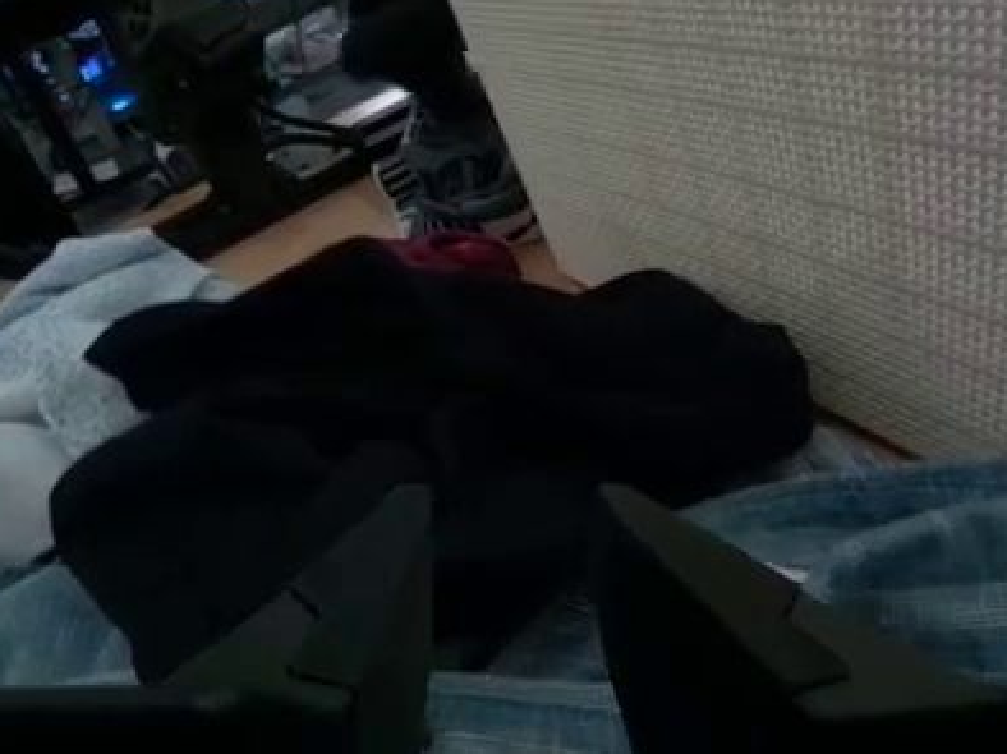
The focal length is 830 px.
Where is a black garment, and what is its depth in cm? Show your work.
Position in the image: (545, 392)
Edges: (64, 476), (810, 412)
Size in the image = √((810 - 64)² + (476 - 412)²) = 749 px
Real size ≈ 20.7 cm
Distance = focal length · real size / size in the image = 830 · 20.7 / 749 = 22.9 cm
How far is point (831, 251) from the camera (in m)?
0.262
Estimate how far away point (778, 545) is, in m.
0.201
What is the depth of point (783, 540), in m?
0.202
